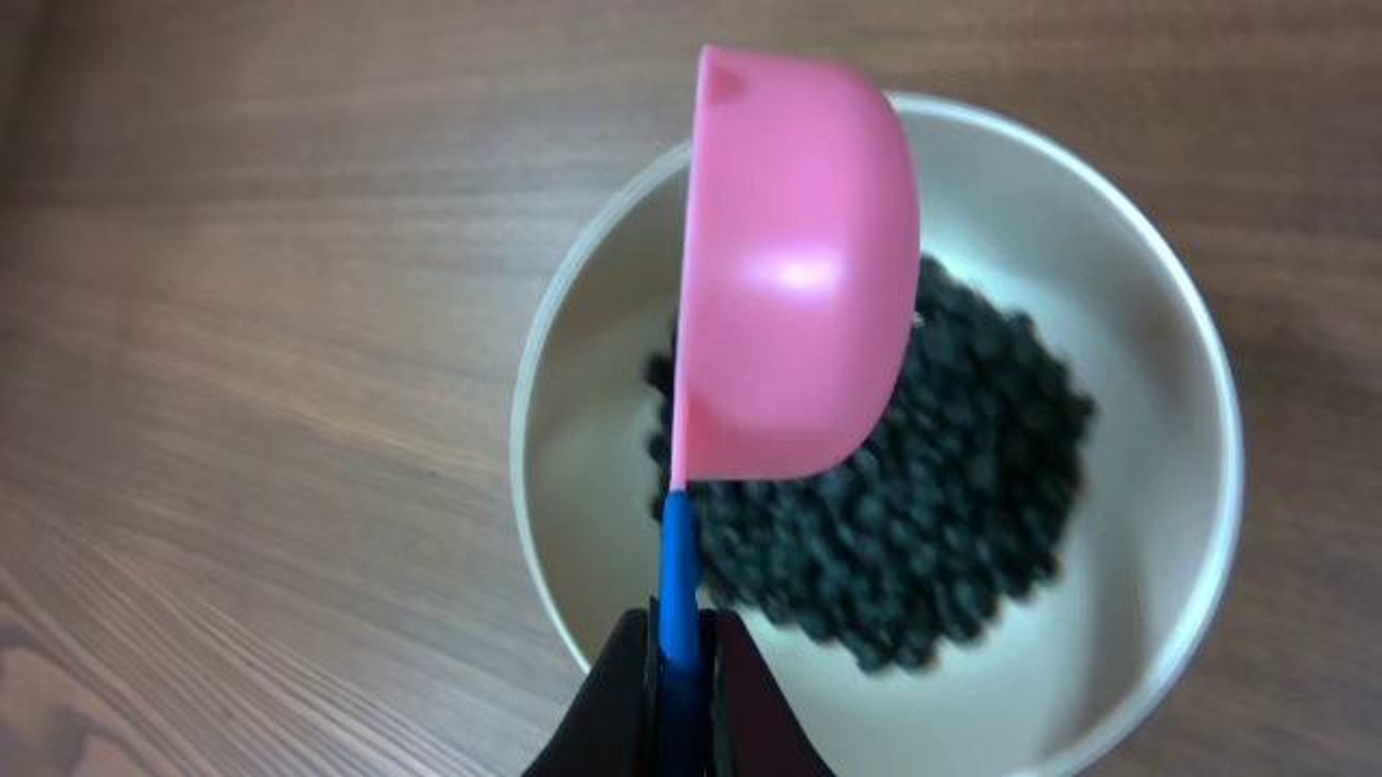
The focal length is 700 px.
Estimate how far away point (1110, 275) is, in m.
0.16
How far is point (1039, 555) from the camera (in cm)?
19.0
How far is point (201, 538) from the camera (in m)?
0.42
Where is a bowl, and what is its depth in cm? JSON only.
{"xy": [1028, 700], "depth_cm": 16.0}
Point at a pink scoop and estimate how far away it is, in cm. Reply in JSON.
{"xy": [804, 208], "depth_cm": 9.4}
